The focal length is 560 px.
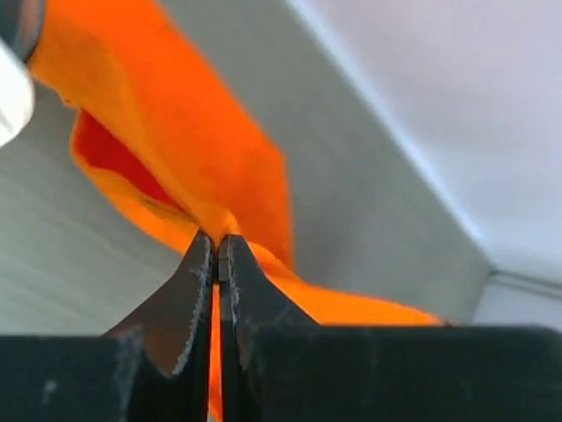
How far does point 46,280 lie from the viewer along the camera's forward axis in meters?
0.45

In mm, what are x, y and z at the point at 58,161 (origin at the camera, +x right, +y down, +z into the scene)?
(-183, -41, 444)

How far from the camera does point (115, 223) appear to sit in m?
0.49

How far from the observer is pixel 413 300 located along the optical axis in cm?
86.2

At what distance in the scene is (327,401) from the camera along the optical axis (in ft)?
0.11

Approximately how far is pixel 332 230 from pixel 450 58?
9.62 inches

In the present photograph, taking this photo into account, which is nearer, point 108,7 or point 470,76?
point 108,7

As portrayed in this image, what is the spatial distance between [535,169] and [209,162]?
1.415ft

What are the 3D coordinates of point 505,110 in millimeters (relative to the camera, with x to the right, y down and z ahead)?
(247, -112, 629)

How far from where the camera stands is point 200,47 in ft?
1.72

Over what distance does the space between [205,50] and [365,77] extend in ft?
0.79

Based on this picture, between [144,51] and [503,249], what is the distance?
0.75 m

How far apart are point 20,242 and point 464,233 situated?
0.72m

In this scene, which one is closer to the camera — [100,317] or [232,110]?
[100,317]

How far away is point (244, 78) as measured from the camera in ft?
1.87

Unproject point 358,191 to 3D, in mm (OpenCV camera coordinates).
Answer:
(98, -26, 730)

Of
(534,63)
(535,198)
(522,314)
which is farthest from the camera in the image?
(522,314)

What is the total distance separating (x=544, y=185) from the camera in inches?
29.08

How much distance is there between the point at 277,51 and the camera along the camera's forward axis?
595 millimetres

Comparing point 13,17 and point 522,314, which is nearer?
point 13,17

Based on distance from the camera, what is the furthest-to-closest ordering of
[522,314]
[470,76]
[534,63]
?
[522,314], [470,76], [534,63]

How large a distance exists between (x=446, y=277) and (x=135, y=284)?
57.1 centimetres

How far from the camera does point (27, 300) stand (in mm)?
444
